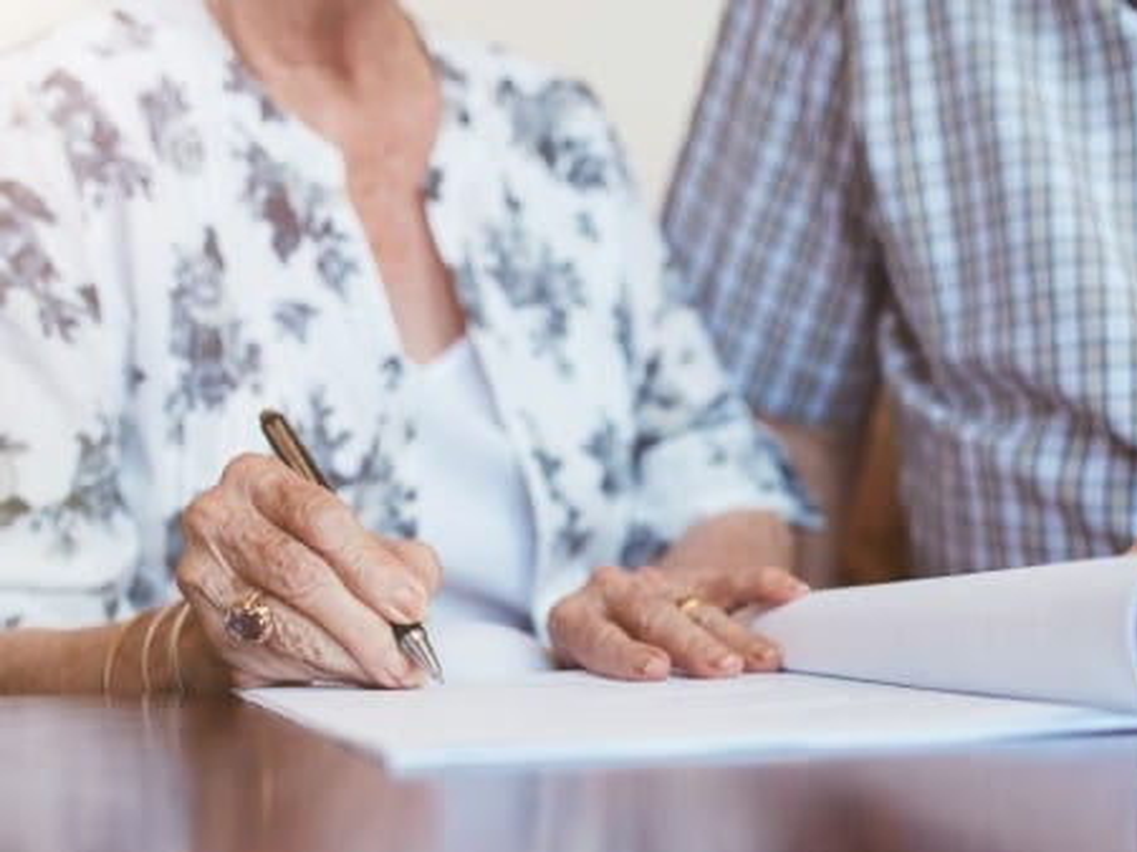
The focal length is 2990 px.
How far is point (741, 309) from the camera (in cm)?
167.8
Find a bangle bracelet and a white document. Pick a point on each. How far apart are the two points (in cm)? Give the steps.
Bangle bracelet: at (147, 645), depth ≈ 121.2 cm
White document: at (670, 716), depth ≈ 93.2 cm
Offset across the image ≈ 21.3 cm
Depth offset = 121.2 - 93.2 = 28.0 cm
Distance = sqrt(offset across the image^2 + depth offset^2) = sqrt(21.3^2 + 28.0^2) = 35.2 cm
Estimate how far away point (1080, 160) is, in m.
1.53
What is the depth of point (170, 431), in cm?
138.0
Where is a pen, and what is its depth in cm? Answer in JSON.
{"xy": [314, 474], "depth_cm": 118.2}
